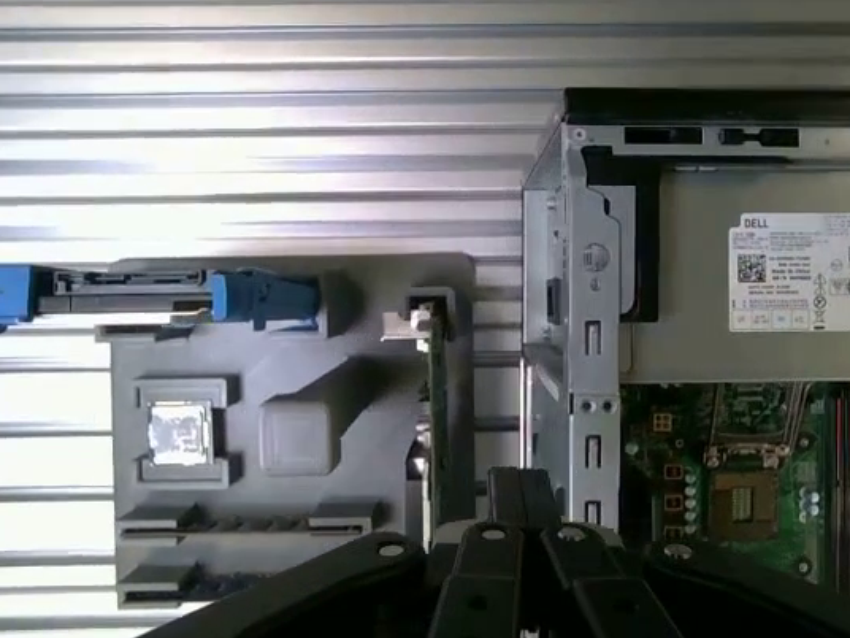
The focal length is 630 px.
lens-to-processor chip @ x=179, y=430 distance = 0.358 m
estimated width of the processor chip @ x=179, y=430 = 0.037 m
